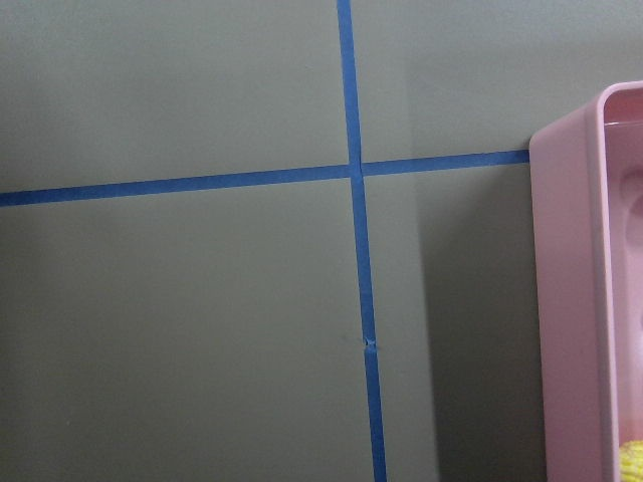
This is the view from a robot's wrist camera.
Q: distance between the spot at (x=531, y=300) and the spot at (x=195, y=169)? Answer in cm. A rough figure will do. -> Looks like 28 centimeters.
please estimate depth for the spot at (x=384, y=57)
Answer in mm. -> 349 millimeters from the camera.
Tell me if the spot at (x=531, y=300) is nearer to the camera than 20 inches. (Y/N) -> Y
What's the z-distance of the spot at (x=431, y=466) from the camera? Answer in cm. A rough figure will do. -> I'd estimate 37 centimeters.
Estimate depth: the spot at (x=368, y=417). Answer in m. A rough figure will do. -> It's 0.37 meters away.
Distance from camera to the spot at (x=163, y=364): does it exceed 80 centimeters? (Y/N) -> N
